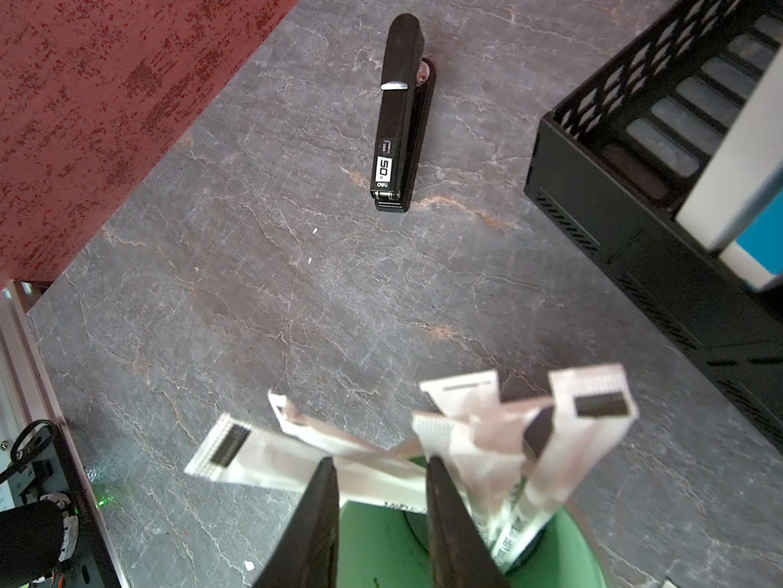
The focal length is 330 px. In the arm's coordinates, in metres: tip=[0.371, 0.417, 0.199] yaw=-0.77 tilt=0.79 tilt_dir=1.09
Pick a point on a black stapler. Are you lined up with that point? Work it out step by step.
Black stapler: at (408, 77)
Where the gripper would land if lowered vertically: (397, 470)
Offset right in the picture ~ -0.014 m (measured in the arm's xy plane; from this camera angle, the point appears right of the landing spot)
Offset up in the picture ~ 0.260 m
Picture right, in the arm's axes = (cos(yaw), sin(yaw)) = (cos(-0.77), sin(-0.77)) = (0.718, -0.696)
Picture up, in the arm's axes = (-sin(yaw), cos(yaw)) = (0.696, 0.718)
Move = offset right * picture right + offset up * picture up = -0.014 * (0.718, -0.696) + 0.260 * (0.696, 0.718) = (0.171, 0.196) m
New position = tip + move = (0.371, 0.417) + (0.171, 0.196) = (0.542, 0.613) m
Length of the move = sqrt(0.171**2 + 0.196**2) = 0.260 m
Lined up (within 0.02 m)? 0.260 >= 0.02, so no
